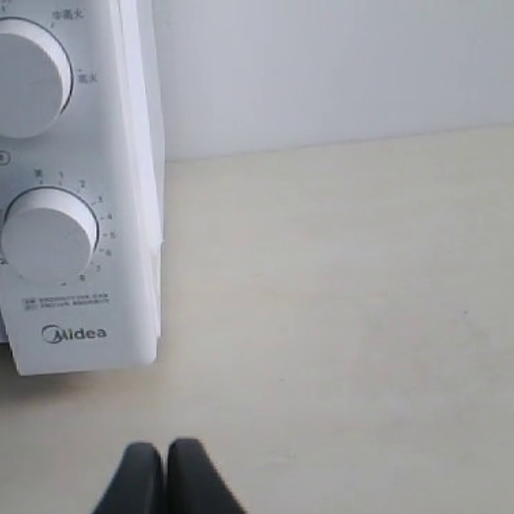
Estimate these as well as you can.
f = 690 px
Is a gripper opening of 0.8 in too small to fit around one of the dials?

Yes.

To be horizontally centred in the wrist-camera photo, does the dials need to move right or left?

Right.

